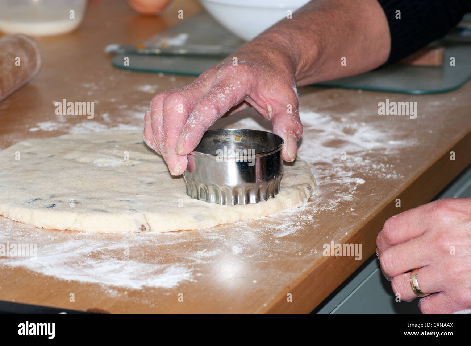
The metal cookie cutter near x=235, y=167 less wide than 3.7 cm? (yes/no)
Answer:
no
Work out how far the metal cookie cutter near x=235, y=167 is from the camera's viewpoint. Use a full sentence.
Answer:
The metal cookie cutter near x=235, y=167 has a depth from the camera of 53.9 cm.
